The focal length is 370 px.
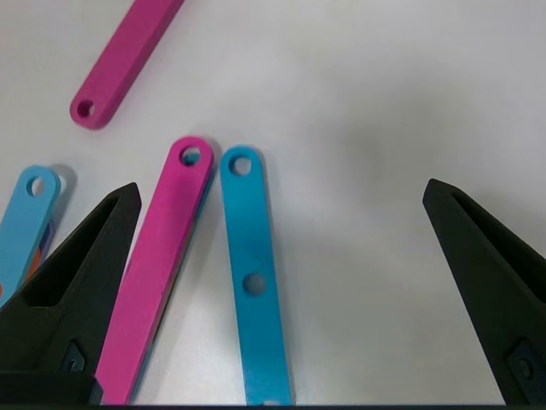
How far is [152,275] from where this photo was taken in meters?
0.151

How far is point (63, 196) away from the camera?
172mm

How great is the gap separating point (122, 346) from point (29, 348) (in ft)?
0.296

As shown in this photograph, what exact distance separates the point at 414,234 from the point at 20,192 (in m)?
0.174

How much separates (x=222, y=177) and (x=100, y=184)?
6.1cm

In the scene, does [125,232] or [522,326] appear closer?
[522,326]

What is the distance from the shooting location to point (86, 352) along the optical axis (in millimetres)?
83

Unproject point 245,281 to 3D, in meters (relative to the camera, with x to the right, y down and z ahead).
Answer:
(-0.012, 0.032, 0.155)

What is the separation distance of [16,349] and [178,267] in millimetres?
91

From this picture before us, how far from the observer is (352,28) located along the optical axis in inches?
6.68

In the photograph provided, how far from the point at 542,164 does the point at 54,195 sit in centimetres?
20.7

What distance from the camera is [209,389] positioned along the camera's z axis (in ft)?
0.503

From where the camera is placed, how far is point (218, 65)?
0.173 meters

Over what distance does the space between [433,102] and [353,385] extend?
12.2 centimetres

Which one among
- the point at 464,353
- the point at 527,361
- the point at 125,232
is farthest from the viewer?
the point at 464,353

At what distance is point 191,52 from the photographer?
176mm

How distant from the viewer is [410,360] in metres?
0.148

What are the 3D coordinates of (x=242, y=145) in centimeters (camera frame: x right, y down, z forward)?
(-1.4, -2.7, 16.7)

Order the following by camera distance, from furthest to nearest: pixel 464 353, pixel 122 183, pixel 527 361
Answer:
1. pixel 122 183
2. pixel 464 353
3. pixel 527 361

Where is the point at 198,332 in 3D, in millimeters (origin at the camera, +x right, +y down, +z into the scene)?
(-32, 55, 157)

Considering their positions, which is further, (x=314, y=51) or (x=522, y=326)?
(x=314, y=51)

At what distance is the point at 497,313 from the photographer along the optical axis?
9.0 cm
